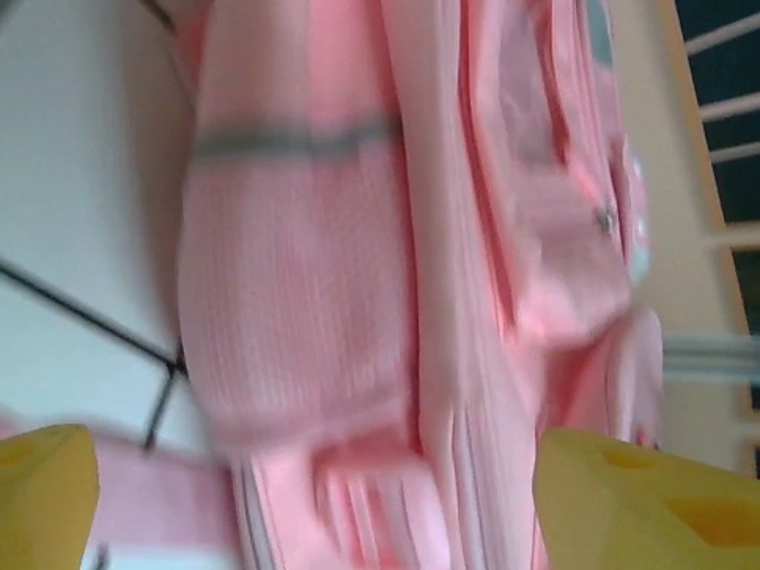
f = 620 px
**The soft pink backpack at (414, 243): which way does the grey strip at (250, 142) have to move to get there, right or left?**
right

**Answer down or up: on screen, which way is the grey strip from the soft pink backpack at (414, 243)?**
up

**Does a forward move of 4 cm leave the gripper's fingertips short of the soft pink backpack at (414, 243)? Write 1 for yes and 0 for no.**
1

